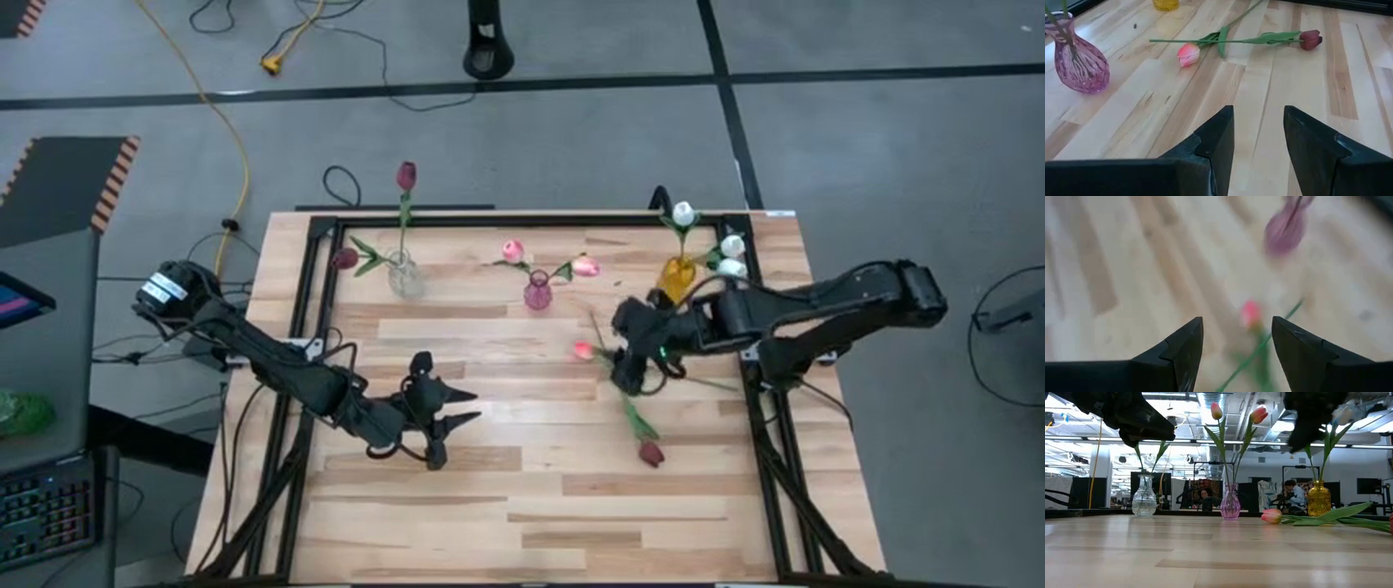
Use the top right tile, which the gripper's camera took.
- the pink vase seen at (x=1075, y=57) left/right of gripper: Left
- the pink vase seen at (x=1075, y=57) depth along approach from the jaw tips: 16.7 cm
